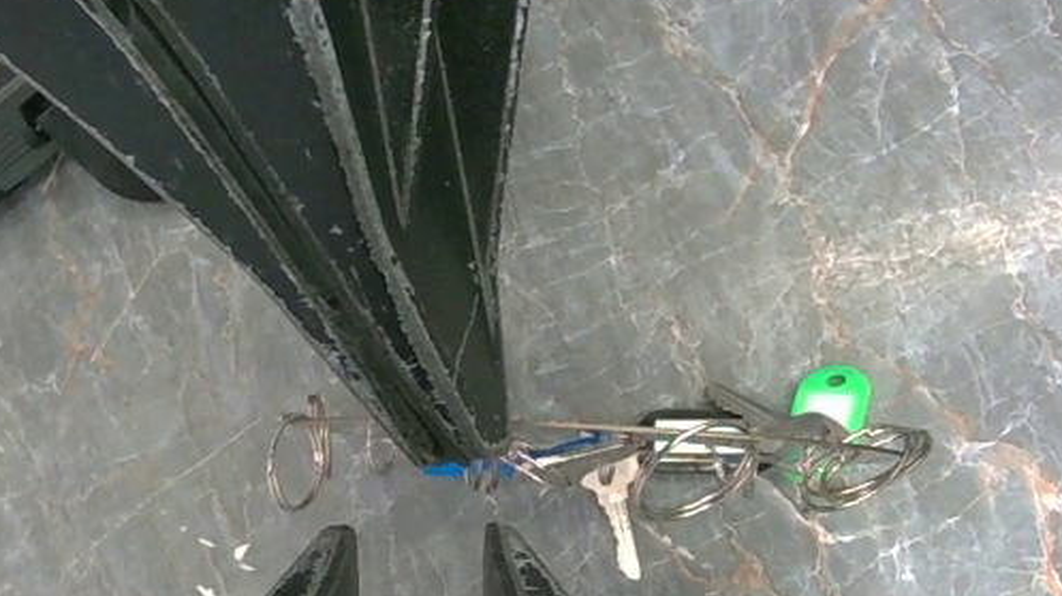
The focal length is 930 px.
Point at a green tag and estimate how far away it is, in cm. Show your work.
Pixel: (832, 396)
Edges: (800, 383), (869, 405)
Apparent span = sqrt((869 - 800)^2 + (405 - 383)^2) = 72 px
Real span ≈ 2.2 cm
Distance from the camera = focal length * real span / apparent span = 930 * 2.2 / 72 = 28.4 cm
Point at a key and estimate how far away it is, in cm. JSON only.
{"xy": [605, 481], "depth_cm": 32.7}
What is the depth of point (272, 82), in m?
0.099
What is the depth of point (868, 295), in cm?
30.1
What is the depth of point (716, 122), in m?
0.323
